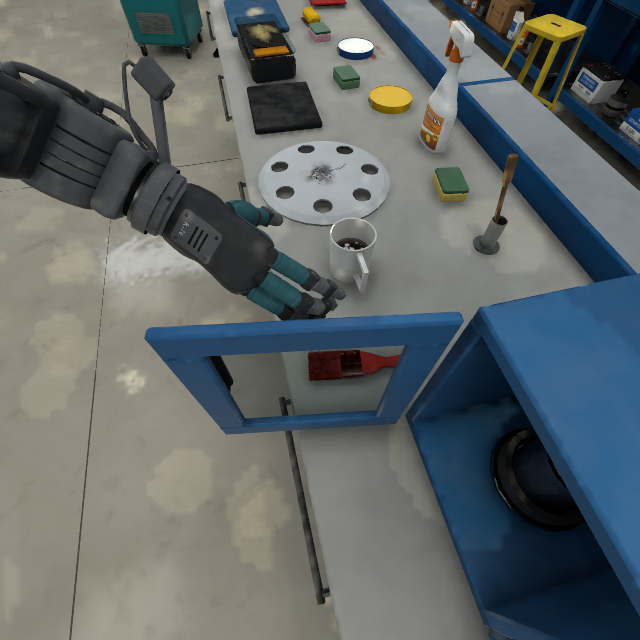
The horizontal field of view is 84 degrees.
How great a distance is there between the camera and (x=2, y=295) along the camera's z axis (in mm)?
1818

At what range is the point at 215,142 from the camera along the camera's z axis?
2.56 meters

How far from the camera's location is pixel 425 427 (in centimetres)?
55.9

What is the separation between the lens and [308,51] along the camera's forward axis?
1324 millimetres

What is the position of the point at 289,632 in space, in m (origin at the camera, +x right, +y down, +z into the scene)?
(-0.097, 0.997, 1.123)

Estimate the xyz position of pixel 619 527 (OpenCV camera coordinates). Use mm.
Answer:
(193, 134, 227)

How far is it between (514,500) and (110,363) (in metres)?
1.67

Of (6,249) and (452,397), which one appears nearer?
(452,397)

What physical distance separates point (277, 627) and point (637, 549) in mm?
1284

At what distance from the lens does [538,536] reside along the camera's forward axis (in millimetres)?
481

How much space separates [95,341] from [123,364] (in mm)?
206

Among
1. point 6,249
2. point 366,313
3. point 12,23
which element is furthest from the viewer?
point 12,23

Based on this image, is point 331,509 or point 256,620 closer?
point 331,509

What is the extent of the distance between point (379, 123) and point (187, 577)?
5.262 feet

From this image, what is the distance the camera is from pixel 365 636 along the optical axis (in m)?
0.44

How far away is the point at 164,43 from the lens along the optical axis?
3.15m

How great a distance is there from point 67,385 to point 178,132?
199.5cm

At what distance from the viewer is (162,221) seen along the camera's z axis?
0.30 metres

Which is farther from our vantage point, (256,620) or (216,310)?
(216,310)

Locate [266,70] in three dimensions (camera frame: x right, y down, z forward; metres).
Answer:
(-0.175, -0.818, 1.154)

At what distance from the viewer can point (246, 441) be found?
1.44 metres

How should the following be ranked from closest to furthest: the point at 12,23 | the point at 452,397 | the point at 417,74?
the point at 452,397 → the point at 417,74 → the point at 12,23

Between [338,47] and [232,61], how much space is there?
391 mm
